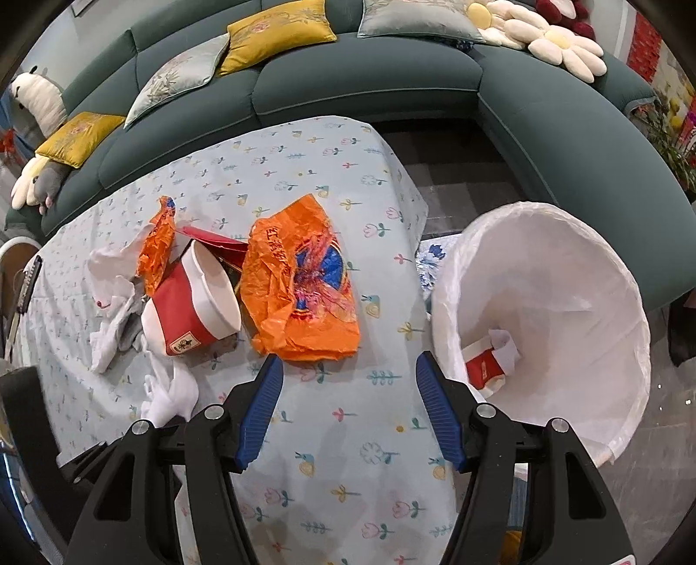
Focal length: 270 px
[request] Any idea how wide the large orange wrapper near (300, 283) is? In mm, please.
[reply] About 90mm
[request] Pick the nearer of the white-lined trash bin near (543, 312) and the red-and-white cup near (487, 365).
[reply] The white-lined trash bin
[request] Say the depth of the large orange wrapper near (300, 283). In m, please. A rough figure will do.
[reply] About 0.22m
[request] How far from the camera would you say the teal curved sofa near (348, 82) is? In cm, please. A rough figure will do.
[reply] About 59cm
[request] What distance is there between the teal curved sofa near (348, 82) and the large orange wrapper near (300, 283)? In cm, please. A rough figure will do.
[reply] About 68cm
